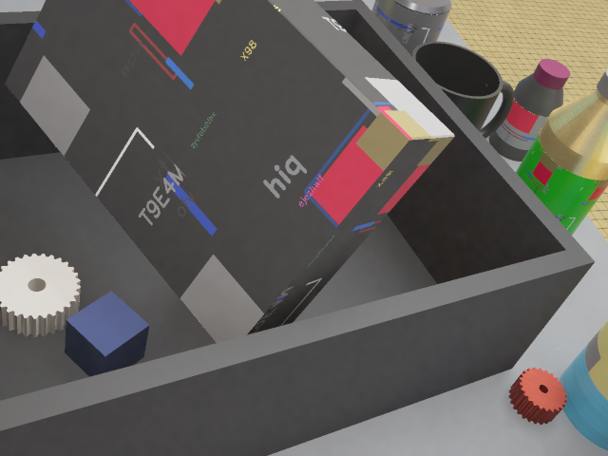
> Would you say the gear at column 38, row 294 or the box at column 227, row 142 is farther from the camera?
the gear
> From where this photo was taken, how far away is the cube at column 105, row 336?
17.5 in
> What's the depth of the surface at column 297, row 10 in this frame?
14.9 in
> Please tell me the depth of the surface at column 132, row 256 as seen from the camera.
21.1 in
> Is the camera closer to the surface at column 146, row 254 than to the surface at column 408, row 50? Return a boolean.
true
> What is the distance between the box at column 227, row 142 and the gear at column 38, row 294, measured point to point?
6.8 in
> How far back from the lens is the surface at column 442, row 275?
23.0 in
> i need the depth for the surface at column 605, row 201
84.9 in
